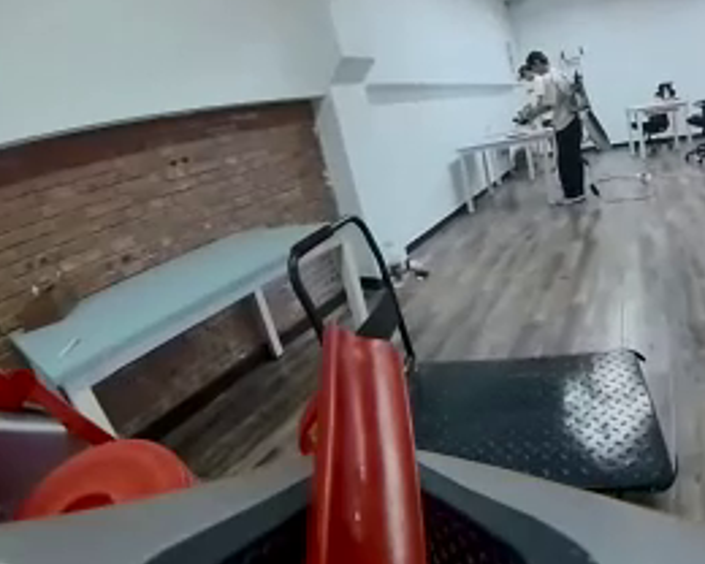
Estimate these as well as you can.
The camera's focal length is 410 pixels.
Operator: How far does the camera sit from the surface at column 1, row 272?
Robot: 4.2 feet
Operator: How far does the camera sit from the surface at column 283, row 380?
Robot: 6.7 feet
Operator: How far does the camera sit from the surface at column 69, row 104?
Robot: 4.5 feet
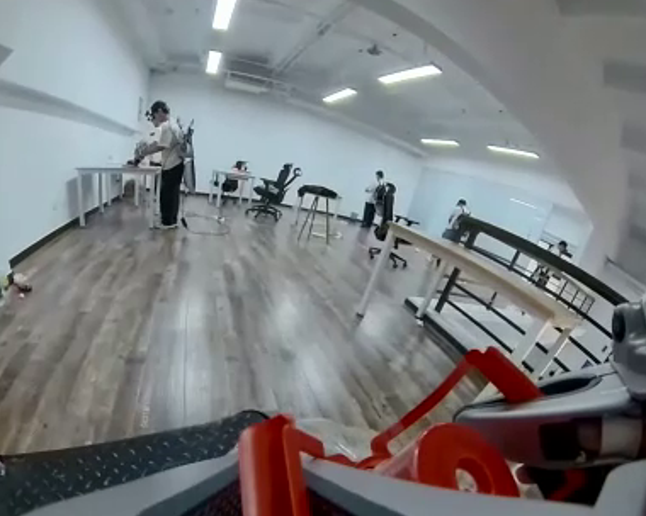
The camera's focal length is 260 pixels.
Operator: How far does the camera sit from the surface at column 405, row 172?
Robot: 25.1 feet
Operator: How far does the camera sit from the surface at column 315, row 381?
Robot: 3.8 feet
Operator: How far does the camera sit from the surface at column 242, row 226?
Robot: 12.7 feet
